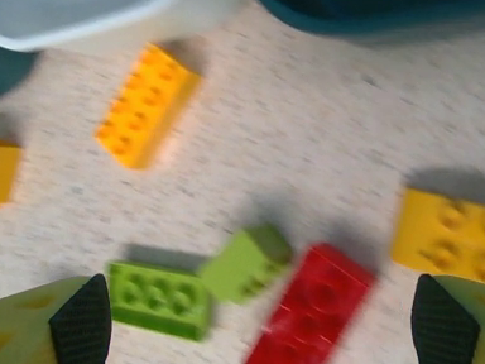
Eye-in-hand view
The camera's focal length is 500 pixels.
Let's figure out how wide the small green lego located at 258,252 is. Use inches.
1.0 inches
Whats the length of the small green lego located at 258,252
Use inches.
1.6 inches
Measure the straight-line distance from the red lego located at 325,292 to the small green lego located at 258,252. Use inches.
1.3 inches
